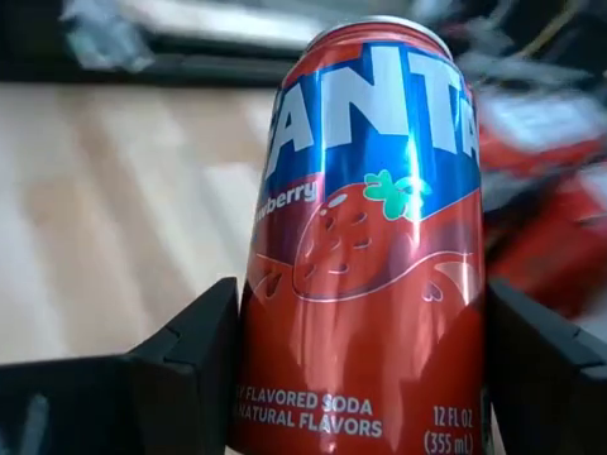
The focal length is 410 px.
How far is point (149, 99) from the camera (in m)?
0.380
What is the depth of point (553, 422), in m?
0.071
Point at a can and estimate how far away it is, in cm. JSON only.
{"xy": [361, 370], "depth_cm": 7.6}
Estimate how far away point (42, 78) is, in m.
0.328
